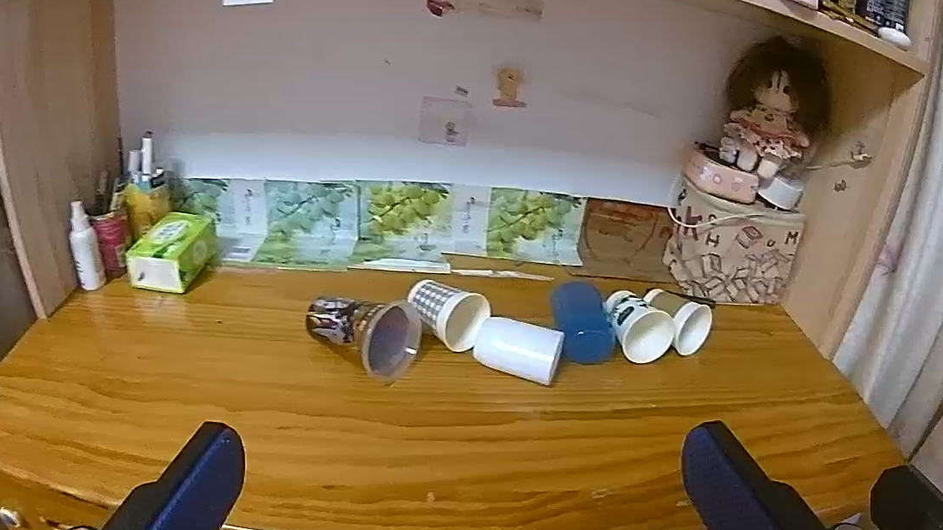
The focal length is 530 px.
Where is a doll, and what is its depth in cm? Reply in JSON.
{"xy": [770, 115], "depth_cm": 66.5}
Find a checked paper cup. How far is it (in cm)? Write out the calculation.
Location: (449, 312)
Edges: (433, 333), (458, 289)
Apparent size = sqrt((458 - 433)^2 + (333 - 289)^2) = 51 px
Real size: about 5.8 cm
Depth = focal length * real size / apparent size = 530 * 5.8 / 51 = 60.3 cm
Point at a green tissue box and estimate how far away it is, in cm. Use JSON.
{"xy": [172, 252], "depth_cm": 63.7}
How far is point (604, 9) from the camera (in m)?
0.678
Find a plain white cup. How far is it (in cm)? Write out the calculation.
Location: (519, 350)
Edges: (475, 339), (560, 360)
Apparent size = sqrt((560 - 475)^2 + (360 - 339)^2) = 88 px
Real size: about 9.4 cm
Depth = focal length * real size / apparent size = 530 * 9.4 / 88 = 56.6 cm
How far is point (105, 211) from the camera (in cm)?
63.9
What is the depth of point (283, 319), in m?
0.637
